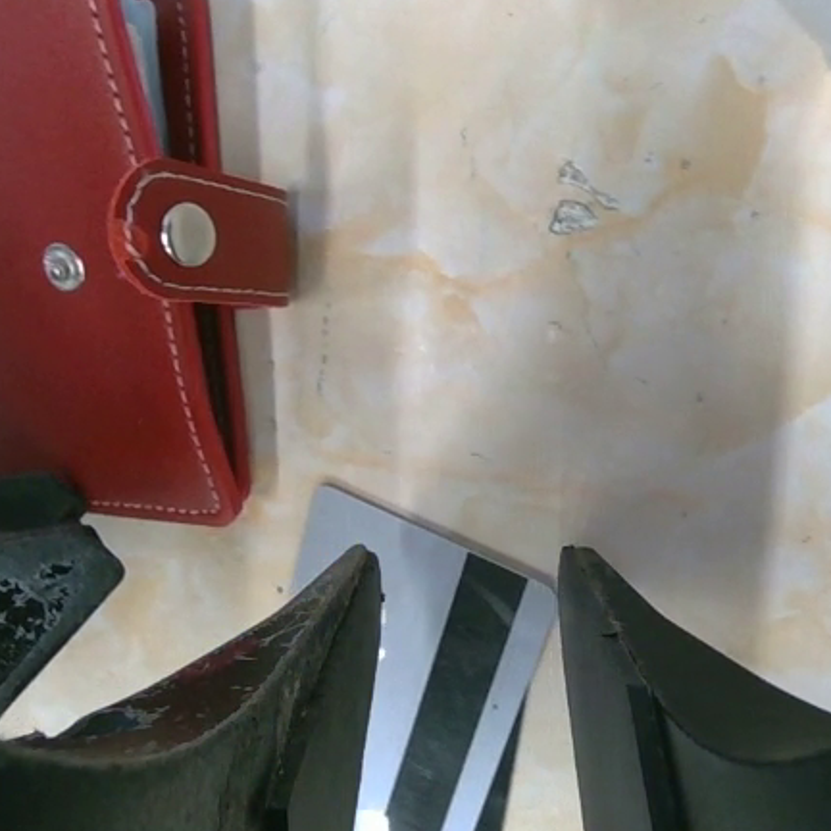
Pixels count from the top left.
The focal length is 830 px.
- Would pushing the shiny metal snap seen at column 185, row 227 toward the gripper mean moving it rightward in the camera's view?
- Yes.
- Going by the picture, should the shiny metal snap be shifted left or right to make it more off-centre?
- Left.
